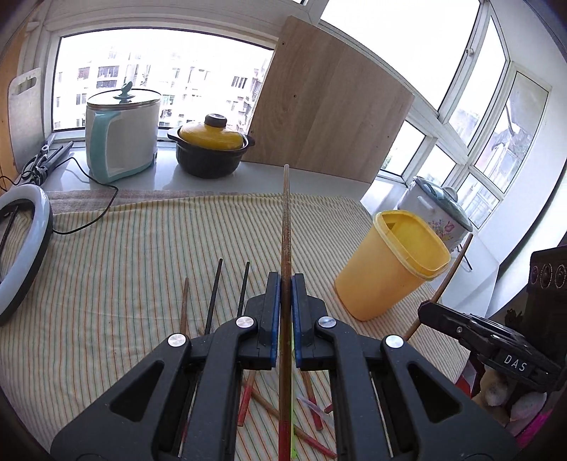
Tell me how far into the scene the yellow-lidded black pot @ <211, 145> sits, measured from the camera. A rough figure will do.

390 mm.

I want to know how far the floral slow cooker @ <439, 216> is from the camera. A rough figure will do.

505 mm.

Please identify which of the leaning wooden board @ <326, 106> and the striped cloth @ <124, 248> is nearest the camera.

The striped cloth.

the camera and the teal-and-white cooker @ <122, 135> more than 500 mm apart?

No.

